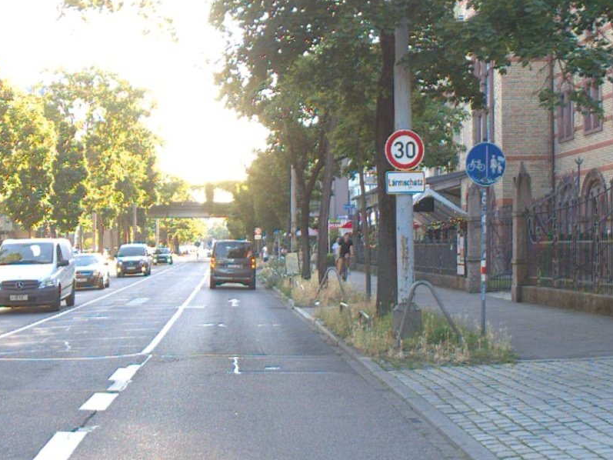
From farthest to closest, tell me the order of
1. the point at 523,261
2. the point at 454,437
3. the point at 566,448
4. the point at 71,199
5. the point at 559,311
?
the point at 71,199
the point at 523,261
the point at 559,311
the point at 454,437
the point at 566,448

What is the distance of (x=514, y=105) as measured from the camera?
161 ft

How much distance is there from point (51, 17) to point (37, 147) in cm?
2628

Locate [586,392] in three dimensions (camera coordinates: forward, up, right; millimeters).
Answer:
(12012, -1484, 2670)

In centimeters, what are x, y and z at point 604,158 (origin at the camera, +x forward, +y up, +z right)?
(4272, 230, 1008)

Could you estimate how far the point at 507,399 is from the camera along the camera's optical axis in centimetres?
1187

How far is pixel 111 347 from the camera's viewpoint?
19223mm

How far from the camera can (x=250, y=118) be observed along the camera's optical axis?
48.2m

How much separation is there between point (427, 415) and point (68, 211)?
59.7 meters

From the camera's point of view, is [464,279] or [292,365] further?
[464,279]

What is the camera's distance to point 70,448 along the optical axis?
30.9 feet

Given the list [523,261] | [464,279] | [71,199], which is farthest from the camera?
[71,199]

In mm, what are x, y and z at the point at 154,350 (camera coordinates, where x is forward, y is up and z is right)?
(18744, -1745, -2298)

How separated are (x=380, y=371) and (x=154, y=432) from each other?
218 inches

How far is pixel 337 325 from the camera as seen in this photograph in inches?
897

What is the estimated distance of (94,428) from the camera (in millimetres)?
10432

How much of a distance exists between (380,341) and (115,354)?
3.83m

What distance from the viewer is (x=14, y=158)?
4855cm

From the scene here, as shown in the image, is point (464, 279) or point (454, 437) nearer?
point (454, 437)

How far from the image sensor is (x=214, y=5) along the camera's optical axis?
24.1 metres

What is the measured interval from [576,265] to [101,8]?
34.5ft

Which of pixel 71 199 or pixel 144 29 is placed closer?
pixel 144 29

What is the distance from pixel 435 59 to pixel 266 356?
585 cm
